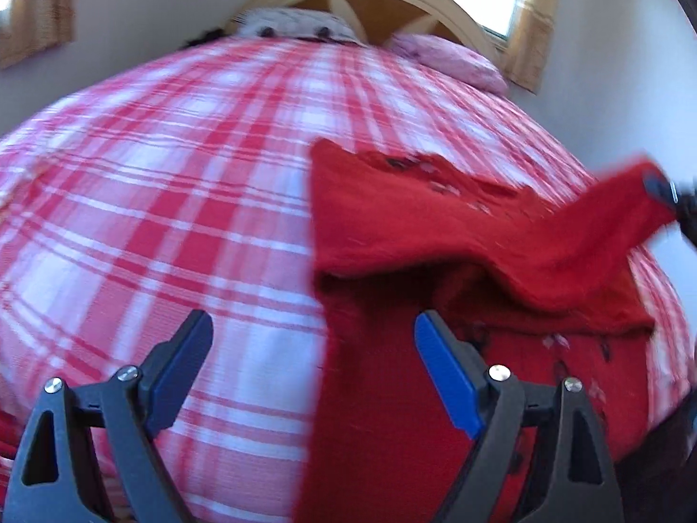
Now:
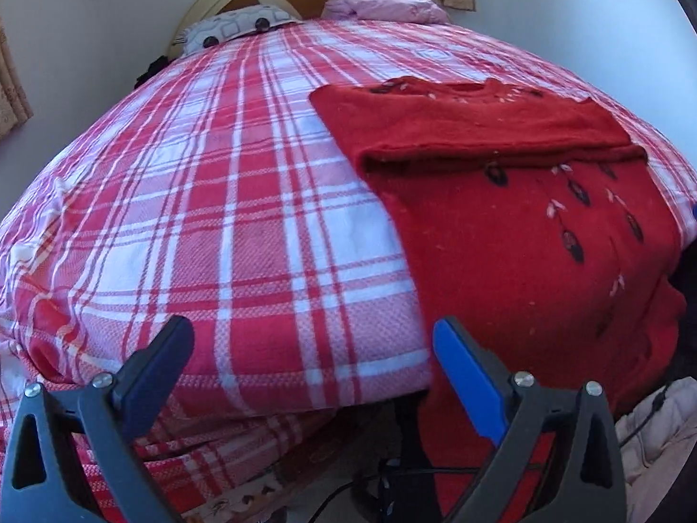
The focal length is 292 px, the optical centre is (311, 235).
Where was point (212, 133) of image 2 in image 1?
[199, 151]
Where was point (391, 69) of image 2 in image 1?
[426, 136]
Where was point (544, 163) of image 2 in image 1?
[542, 331]
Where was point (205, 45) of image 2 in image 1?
[261, 34]
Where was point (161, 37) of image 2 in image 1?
[223, 9]
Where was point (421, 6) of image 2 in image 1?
[485, 71]
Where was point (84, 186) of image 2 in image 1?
[63, 156]
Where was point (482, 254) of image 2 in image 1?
[402, 450]
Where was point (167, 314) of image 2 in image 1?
[65, 361]
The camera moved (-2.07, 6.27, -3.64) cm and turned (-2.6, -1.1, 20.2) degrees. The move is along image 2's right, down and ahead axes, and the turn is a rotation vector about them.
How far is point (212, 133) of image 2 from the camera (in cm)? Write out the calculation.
In image 1: (199, 151)
Lens distortion: too large to triangulate
Depth ≈ 30.4 cm
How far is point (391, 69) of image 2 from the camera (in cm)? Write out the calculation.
In image 1: (426, 136)
Lens distortion: too large to triangulate
Depth ≈ 42.3 cm
